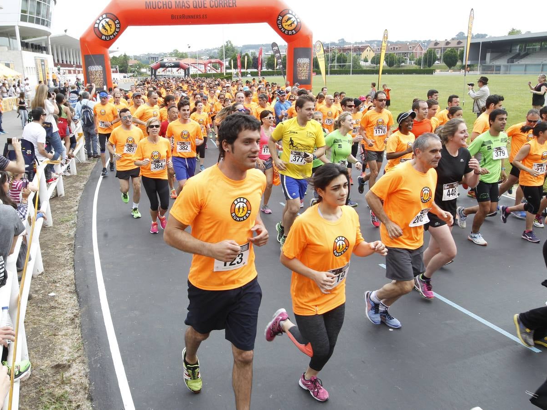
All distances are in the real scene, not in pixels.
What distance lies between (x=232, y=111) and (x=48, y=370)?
10.9ft

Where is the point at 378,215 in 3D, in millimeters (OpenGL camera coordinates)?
(1057, -108, -4311)

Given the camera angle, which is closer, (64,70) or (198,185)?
(198,185)

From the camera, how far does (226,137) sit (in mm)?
2971

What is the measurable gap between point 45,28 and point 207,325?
74.6 m

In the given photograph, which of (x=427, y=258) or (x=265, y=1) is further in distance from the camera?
(x=265, y=1)

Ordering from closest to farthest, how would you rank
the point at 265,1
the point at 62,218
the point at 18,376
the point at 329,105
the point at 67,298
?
1. the point at 18,376
2. the point at 67,298
3. the point at 62,218
4. the point at 329,105
5. the point at 265,1

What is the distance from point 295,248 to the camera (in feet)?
10.6

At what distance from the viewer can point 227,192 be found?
298cm

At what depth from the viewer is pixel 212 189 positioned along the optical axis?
2.95m

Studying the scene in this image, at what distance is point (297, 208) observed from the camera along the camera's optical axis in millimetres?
6441

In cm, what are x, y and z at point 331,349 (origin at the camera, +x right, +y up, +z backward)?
(46, -114, -340)

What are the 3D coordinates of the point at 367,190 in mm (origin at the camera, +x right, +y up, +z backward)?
(2336, 356, -10637)

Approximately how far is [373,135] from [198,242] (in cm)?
696

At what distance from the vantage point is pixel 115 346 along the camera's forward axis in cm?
431

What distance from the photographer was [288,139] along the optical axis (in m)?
6.57

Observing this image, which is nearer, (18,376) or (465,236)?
(18,376)

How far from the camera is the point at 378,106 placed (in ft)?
30.0

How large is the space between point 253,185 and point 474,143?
488cm

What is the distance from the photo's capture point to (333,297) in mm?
3359

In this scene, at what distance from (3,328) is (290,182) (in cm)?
439

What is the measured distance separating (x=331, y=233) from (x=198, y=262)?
1015 mm

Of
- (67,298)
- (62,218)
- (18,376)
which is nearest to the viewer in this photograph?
(18,376)
